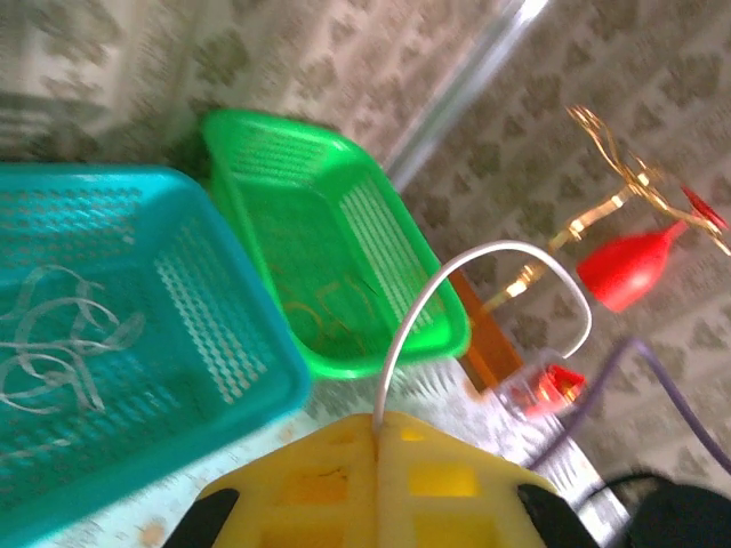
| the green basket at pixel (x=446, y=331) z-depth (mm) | 548 |
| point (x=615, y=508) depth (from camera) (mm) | 637 |
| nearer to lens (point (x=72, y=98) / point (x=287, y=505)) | point (x=287, y=505) |
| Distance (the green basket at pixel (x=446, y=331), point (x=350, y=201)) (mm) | 260 |
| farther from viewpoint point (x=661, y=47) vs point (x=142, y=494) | point (x=661, y=47) |
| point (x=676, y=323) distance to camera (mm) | 623 |
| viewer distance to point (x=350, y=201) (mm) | 686 |
